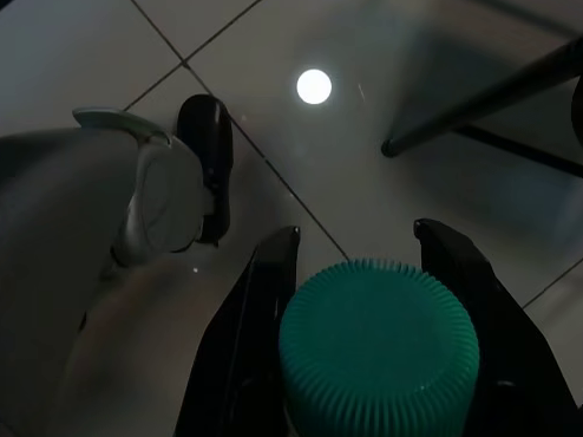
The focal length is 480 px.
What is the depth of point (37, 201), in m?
0.181
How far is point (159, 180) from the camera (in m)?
0.312
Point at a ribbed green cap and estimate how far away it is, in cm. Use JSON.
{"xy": [379, 341], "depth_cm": 6.7}
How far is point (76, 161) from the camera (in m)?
0.217
